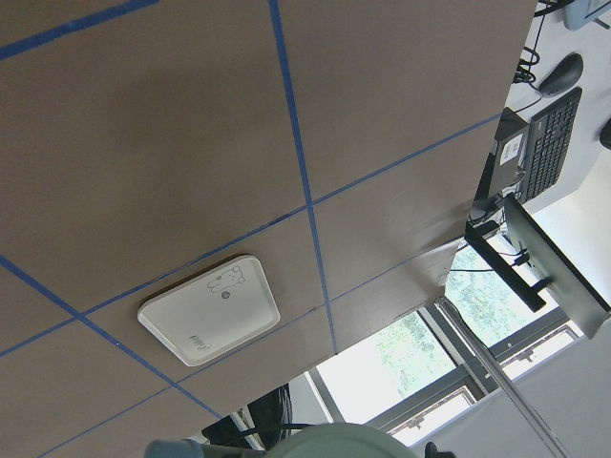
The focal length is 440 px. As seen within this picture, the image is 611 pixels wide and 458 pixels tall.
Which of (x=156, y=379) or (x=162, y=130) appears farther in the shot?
(x=156, y=379)

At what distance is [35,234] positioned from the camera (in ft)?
1.735

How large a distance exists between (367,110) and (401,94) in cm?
5.8

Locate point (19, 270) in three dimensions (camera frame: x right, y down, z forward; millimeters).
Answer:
(-361, 50, 558)

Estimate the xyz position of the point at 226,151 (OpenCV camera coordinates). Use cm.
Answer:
(-10.2, -10.3, 57.2)

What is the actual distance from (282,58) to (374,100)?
175 millimetres

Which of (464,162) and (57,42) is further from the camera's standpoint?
(464,162)

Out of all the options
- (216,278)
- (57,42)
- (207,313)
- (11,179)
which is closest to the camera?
(57,42)

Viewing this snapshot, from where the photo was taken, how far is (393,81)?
0.618 meters

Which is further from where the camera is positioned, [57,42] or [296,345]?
[296,345]

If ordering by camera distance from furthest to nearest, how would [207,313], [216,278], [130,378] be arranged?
1. [130,378]
2. [207,313]
3. [216,278]

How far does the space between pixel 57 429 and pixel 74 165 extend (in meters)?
0.700

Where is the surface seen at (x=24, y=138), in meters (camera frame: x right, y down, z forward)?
(-0.279, -0.091, 0.438)

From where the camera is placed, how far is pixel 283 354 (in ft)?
3.894

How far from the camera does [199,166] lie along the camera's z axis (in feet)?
1.866

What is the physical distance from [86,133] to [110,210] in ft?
0.393

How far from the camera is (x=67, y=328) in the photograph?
68.5cm

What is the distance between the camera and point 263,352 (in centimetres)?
111.7

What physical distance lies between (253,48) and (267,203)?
0.260m

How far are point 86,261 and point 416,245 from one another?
0.731m

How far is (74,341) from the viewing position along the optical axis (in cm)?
71.9

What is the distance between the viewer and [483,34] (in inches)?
24.93

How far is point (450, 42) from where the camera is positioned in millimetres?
613
